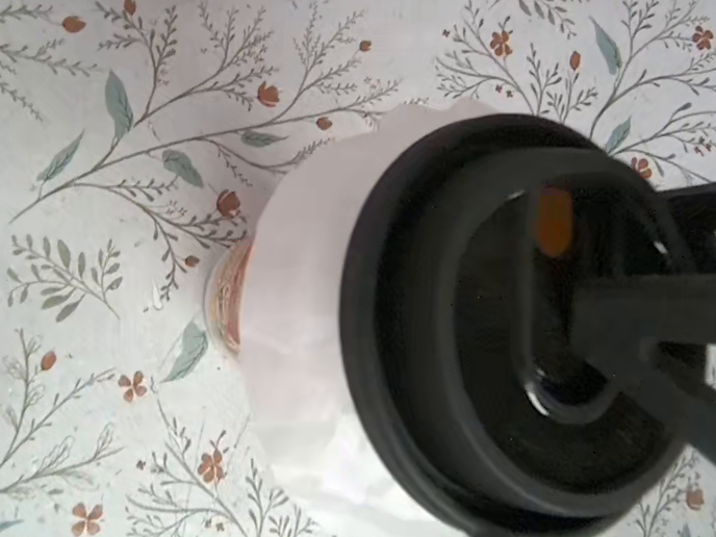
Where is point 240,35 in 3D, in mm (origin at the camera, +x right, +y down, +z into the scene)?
(-55, -101, 312)

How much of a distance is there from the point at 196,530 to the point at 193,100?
17.7cm

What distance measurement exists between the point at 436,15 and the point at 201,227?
0.519 ft

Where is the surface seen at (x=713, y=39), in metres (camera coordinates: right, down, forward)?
(0.193, -0.124, 0.439)

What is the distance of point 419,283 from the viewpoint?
147 mm

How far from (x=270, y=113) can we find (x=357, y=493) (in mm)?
200

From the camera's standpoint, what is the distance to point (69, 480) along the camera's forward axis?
28.6 centimetres

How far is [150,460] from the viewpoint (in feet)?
0.987

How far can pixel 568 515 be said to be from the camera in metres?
0.159

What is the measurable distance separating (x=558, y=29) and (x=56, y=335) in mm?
293

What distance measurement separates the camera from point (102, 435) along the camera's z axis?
29.1 cm

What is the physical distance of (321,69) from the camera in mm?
331

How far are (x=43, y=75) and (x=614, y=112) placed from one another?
0.298 metres

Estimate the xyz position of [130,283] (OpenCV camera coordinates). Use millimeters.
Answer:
(-100, 7, 294)

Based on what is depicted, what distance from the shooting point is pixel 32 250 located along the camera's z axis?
27.4 cm

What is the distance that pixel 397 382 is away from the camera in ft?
0.486

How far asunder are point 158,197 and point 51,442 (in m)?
0.107

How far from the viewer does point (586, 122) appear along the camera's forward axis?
0.399 m
